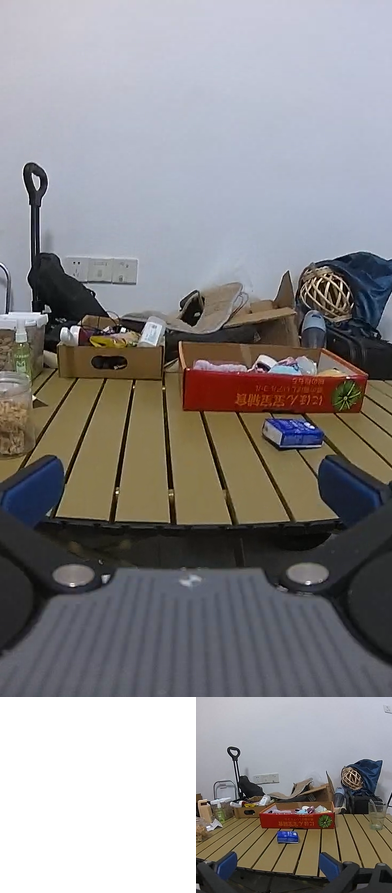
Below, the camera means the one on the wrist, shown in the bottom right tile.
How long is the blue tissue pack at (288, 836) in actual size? 0.076 m
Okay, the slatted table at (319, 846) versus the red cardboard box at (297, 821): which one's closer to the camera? The slatted table
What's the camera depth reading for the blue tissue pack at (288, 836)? 0.517 m
